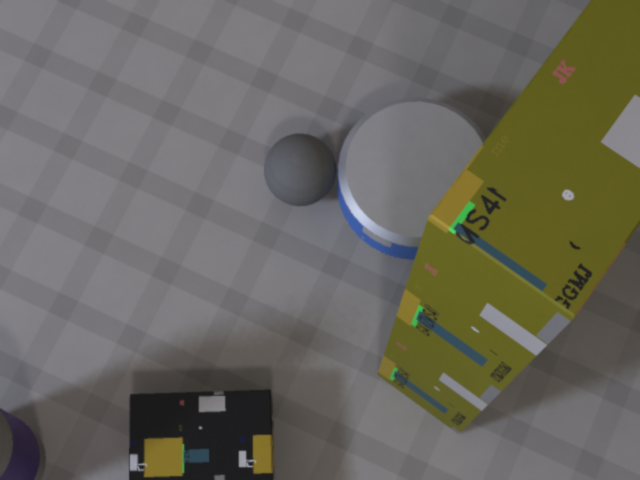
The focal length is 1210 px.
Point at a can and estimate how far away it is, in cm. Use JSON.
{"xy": [402, 170], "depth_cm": 65.0}
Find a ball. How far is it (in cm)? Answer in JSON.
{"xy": [300, 169], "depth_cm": 64.6}
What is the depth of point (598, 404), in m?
0.652
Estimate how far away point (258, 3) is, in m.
0.715
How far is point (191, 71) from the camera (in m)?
0.703
